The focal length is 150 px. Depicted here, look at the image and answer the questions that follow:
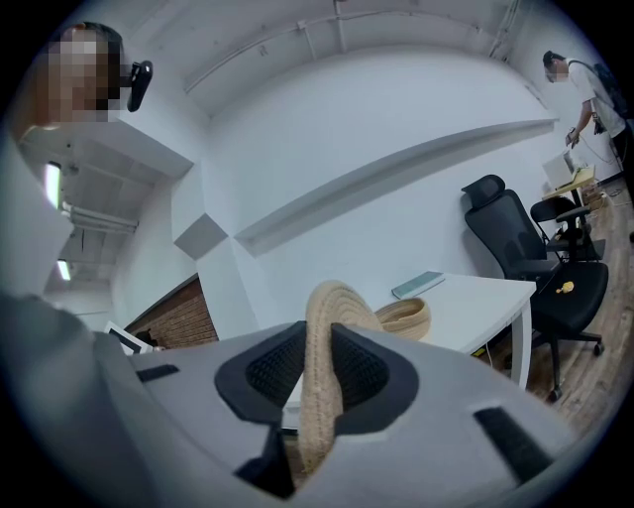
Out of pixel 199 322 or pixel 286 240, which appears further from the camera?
pixel 199 322

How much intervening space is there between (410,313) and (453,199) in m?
0.88

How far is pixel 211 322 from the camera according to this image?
1.13m

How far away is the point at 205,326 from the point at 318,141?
6.019 feet

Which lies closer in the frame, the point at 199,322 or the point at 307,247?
the point at 307,247

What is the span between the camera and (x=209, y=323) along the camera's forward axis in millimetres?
1132

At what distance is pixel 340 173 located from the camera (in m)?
0.80

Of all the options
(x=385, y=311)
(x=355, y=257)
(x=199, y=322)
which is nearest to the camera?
(x=385, y=311)

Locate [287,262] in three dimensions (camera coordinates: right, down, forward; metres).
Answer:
(-0.204, 0.090, 0.982)

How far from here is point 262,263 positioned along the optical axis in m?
1.02

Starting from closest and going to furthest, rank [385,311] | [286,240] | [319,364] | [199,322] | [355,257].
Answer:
[319,364] < [385,311] < [355,257] < [286,240] < [199,322]

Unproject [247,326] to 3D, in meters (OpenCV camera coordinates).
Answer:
(-0.431, 0.472, 0.795)

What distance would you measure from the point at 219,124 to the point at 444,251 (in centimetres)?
230.3

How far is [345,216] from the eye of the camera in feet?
3.05

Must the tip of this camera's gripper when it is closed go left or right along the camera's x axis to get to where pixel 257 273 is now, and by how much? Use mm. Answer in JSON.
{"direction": "left", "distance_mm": 421}

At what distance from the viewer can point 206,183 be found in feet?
2.77

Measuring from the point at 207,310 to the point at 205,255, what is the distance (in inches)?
23.99

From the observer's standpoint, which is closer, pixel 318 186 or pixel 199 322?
pixel 318 186

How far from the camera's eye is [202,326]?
114.5 cm

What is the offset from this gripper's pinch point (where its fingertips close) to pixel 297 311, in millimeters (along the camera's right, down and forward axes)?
(-129, 355, 828)

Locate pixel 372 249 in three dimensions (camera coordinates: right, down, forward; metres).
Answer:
(0.331, 0.003, 0.874)

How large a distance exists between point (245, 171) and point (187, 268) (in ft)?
3.14

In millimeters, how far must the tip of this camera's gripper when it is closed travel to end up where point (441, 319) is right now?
502

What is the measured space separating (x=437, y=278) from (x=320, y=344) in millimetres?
796

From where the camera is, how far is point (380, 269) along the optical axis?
85.2 centimetres

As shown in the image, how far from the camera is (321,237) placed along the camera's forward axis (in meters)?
0.95

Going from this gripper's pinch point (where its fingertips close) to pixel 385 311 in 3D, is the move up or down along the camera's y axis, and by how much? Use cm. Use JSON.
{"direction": "down", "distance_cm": 17.0}
